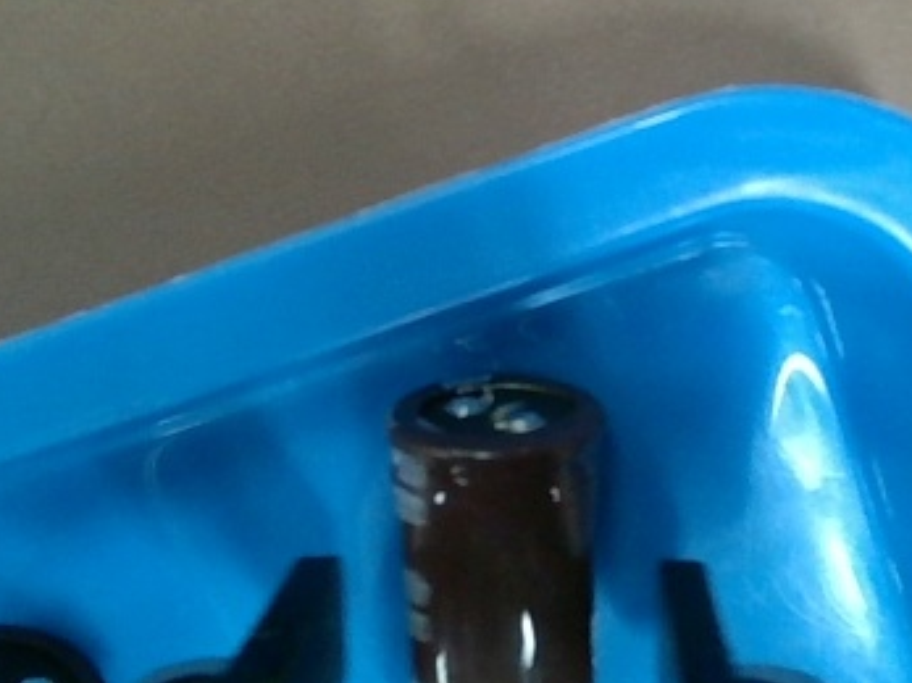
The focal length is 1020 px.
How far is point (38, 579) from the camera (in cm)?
15.8
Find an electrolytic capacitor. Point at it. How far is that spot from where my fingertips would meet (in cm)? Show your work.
Where the fingertips would meet: at (496, 653), depth ≈ 16.4 cm
Electrolytic capacitor: at (495, 613), depth ≈ 12.8 cm
Ahead = object depth - fingertip depth = 12.8 - 16.4 = -3.6 cm
Right of the fingertips ≈ 0.2 cm
Down from the fingertips ≈ -1.9 cm
Distance = √(ahead² + right² + down²) = √((-3.6)² + 0.2² + (-1.9)²) = 4.1 cm
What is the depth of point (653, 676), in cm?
16.2
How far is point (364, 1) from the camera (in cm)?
14.4
